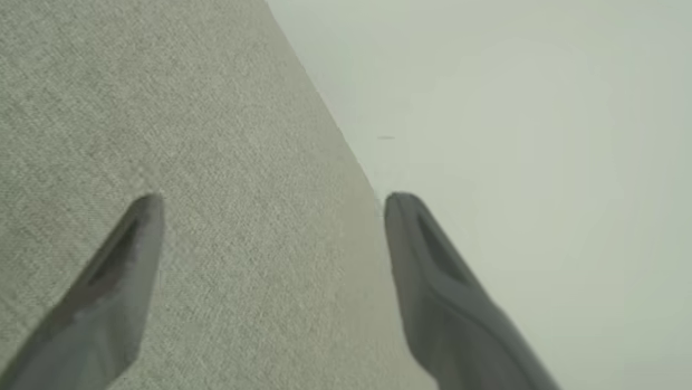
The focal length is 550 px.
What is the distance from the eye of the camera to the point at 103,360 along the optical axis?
2.98 inches

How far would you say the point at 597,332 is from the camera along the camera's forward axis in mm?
873

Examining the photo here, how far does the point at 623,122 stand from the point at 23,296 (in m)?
0.684

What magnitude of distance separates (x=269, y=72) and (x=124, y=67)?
5.99 inches

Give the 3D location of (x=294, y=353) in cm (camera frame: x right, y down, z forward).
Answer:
(-2.6, 8.0, 27.1)

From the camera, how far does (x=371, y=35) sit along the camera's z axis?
62.9 centimetres

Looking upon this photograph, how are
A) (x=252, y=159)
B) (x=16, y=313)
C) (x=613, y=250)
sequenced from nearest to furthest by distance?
(x=16, y=313), (x=252, y=159), (x=613, y=250)

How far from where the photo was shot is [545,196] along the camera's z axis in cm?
74.0

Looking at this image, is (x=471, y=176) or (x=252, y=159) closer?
(x=252, y=159)

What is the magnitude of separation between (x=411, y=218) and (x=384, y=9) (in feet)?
1.819

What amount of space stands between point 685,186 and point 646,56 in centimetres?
19.0

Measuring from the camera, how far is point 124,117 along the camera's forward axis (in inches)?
8.24

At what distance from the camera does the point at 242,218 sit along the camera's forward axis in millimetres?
263

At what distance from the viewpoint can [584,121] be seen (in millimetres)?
679

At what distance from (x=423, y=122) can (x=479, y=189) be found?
12.5cm

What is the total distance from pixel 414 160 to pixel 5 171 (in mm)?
599

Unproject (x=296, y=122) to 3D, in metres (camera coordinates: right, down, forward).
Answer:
(-0.035, -0.051, 0.376)

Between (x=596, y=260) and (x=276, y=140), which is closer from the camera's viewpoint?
(x=276, y=140)

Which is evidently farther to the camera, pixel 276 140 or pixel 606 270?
pixel 606 270

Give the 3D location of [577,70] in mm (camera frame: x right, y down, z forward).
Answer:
(258, -140, 644)

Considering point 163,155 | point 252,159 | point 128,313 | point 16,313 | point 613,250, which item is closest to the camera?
point 128,313

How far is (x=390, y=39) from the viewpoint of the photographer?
632 millimetres

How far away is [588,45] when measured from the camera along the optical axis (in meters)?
0.628
